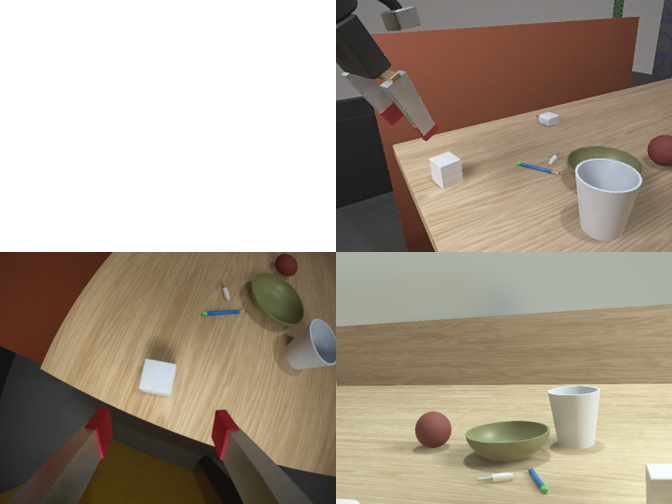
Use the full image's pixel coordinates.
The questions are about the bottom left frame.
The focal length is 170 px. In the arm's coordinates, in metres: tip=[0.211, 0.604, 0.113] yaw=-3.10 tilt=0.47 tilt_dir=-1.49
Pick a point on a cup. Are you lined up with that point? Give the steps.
Cup: pixel (305, 348)
Going straight down, the gripper lands at: (163, 417)
Gap right in the image ≈ 0.212 m
Gap up in the image ≈ 0.095 m
Image right, in the arm's axes = (cos(yaw), sin(yaw)) = (cos(-3.10), sin(-3.10)) = (-0.999, -0.042)
Image up, in the arm's axes = (-sin(yaw), cos(yaw)) = (0.042, -0.999)
Move = gap right * image right + gap up * image up = 0.212 * (-0.999, -0.042) + 0.095 * (0.042, -0.999) = (-0.208, -0.104) m
Goal = tip + move = (0.211, 0.604) + (-0.208, -0.104) = (0.003, 0.500) m
Length of the move = sqrt((-0.208)^2 + (-0.104)^2) = 0.233 m
Lined up (within 0.02 m)? 0.233 >= 0.02, so no
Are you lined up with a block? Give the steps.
Block: pixel (157, 377)
Going straight down, the gripper lands at: (163, 417)
Gap right in the image ≈ -0.009 m
Gap up in the image ≈ 0.050 m
Image right, in the arm's axes = (cos(yaw), sin(yaw)) = (cos(-3.10), sin(-3.10)) = (-0.999, -0.042)
Image up, in the arm's axes = (-sin(yaw), cos(yaw)) = (0.042, -0.999)
Move = gap right * image right + gap up * image up = -0.009 * (-0.999, -0.042) + 0.050 * (0.042, -0.999) = (0.011, -0.050) m
Goal = tip + move = (0.211, 0.604) + (0.011, -0.050) = (0.222, 0.554) m
Length of the move = sqrt(0.011^2 + (-0.050)^2) = 0.051 m
Lined up (within 0.02 m)? 0.051 >= 0.02, so no
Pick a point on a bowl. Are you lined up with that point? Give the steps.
Bowl: pixel (276, 300)
Going straight down, the gripper lands at: (163, 417)
Gap right in the image ≈ 0.226 m
Gap up in the image ≈ 0.224 m
Image right, in the arm's axes = (cos(yaw), sin(yaw)) = (cos(-3.10), sin(-3.10)) = (-0.999, -0.042)
Image up, in the arm's axes = (-sin(yaw), cos(yaw)) = (0.042, -0.999)
Move = gap right * image right + gap up * image up = 0.226 * (-0.999, -0.042) + 0.224 * (0.042, -0.999) = (-0.216, -0.233) m
Goal = tip + move = (0.211, 0.604) + (-0.216, -0.233) = (-0.005, 0.371) m
Length of the move = sqrt((-0.216)^2 + (-0.233)^2) = 0.318 m
Lined up (within 0.02 m)? 0.318 >= 0.02, so no
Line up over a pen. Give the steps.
Pen: pixel (222, 312)
Going straight down, the gripper lands at: (163, 417)
Gap right in the image ≈ 0.094 m
Gap up in the image ≈ 0.170 m
Image right, in the arm's axes = (cos(yaw), sin(yaw)) = (cos(-3.10), sin(-3.10)) = (-0.999, -0.042)
Image up, in the arm's axes = (-sin(yaw), cos(yaw)) = (0.042, -0.999)
Move = gap right * image right + gap up * image up = 0.094 * (-0.999, -0.042) + 0.170 * (0.042, -0.999) = (-0.087, -0.174) m
Goal = tip + move = (0.211, 0.604) + (-0.087, -0.174) = (0.124, 0.430) m
Length of the move = sqrt((-0.087)^2 + (-0.174)^2) = 0.195 m
Lined up before the move (within 0.02 m)? 0.195 >= 0.02, so no
